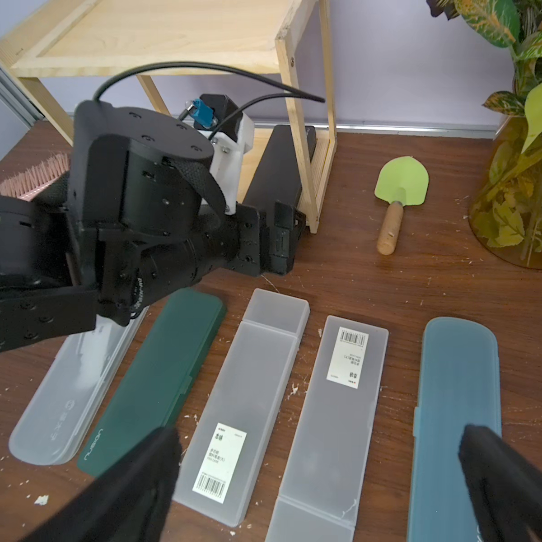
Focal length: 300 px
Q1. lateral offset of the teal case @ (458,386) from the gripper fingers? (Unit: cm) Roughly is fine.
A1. right 15 cm

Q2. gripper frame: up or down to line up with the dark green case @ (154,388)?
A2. down

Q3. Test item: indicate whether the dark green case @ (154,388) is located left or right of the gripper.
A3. left

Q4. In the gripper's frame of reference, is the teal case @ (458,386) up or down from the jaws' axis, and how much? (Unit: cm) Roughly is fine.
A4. down 15 cm

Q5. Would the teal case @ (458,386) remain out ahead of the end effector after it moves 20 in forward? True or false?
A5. false

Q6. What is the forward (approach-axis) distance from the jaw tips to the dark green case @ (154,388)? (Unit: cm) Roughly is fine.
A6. ~19 cm

